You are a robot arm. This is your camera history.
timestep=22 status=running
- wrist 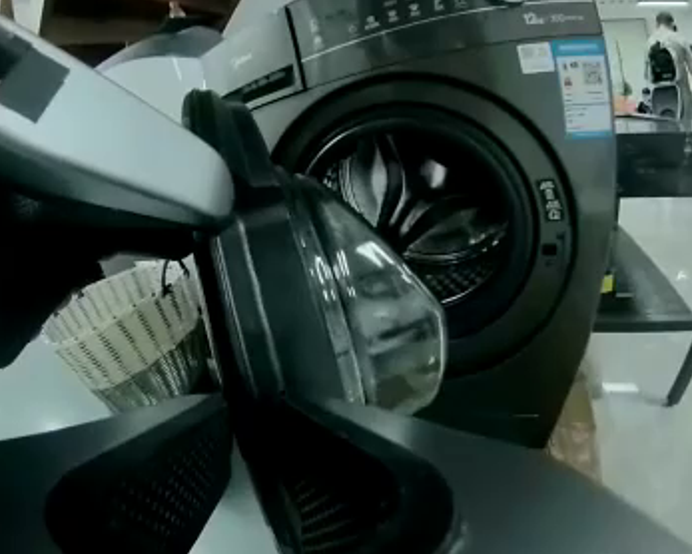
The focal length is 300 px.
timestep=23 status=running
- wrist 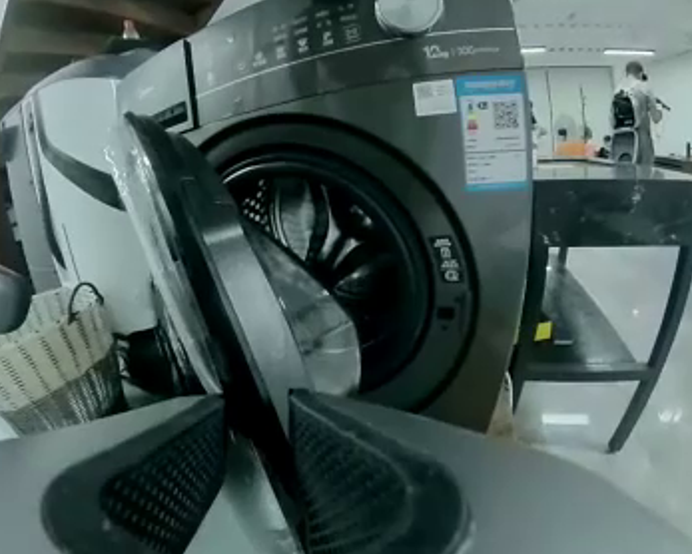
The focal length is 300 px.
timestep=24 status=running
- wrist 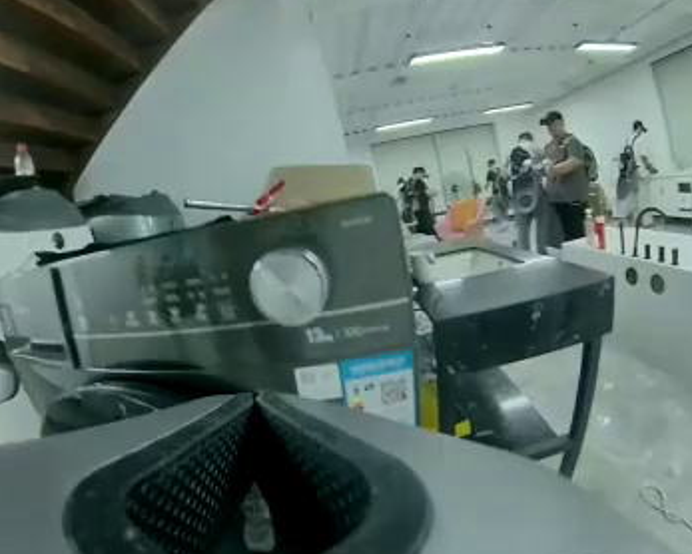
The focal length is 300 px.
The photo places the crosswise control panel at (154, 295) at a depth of 256 millimeters.
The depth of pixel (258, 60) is 1436 millimeters.
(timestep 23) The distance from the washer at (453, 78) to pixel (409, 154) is 86 millimeters.
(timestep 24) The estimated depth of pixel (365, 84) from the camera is 3880 millimeters.
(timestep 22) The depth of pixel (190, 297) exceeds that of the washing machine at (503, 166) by 318 millimeters.
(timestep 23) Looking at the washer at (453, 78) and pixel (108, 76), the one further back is pixel (108, 76).
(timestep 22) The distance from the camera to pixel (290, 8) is 330 millimeters.
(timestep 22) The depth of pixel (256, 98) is 415 millimeters.
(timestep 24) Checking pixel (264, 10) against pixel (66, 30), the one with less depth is pixel (66, 30).
